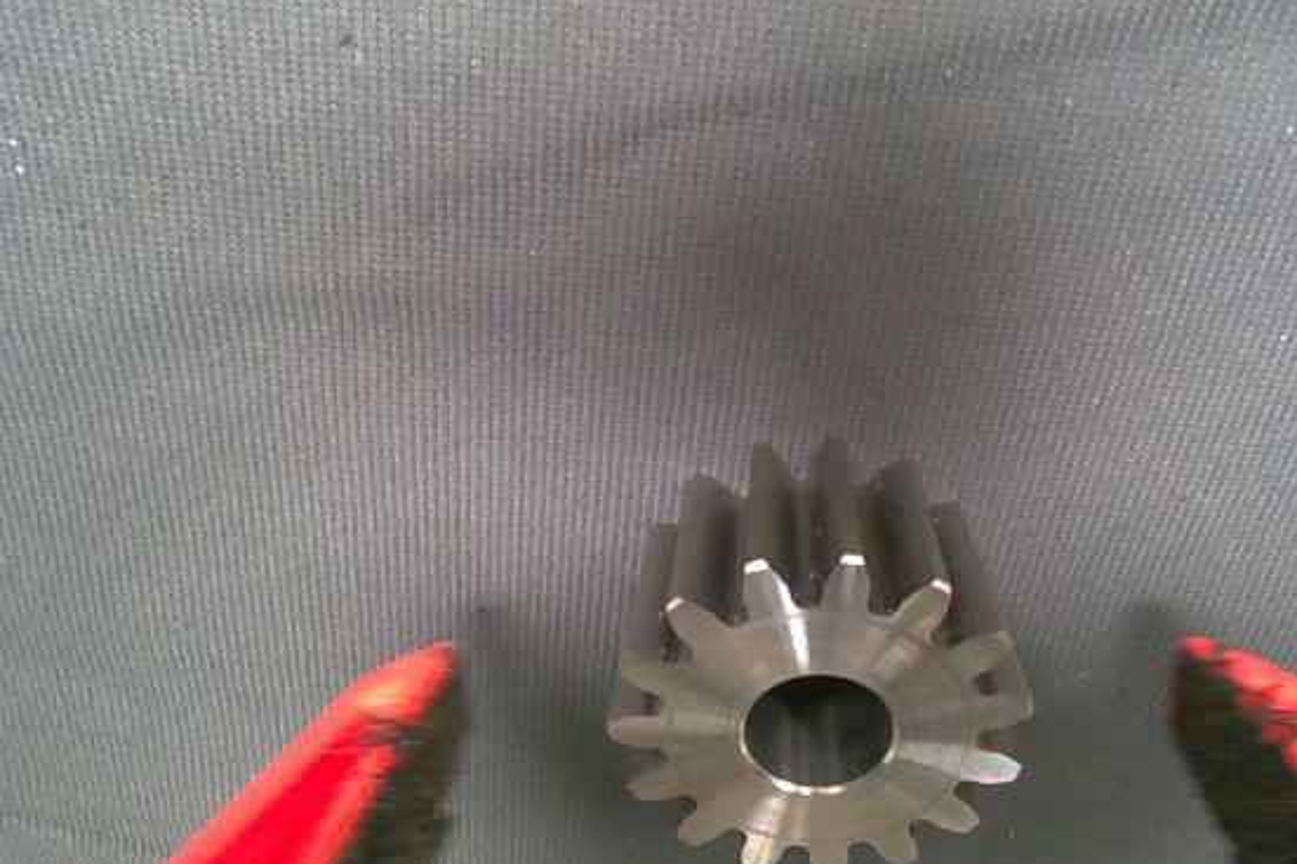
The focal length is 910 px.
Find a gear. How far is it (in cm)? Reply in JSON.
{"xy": [820, 667], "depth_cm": 8.6}
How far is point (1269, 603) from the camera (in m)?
0.113
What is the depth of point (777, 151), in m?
0.089
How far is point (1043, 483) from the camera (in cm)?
10.5
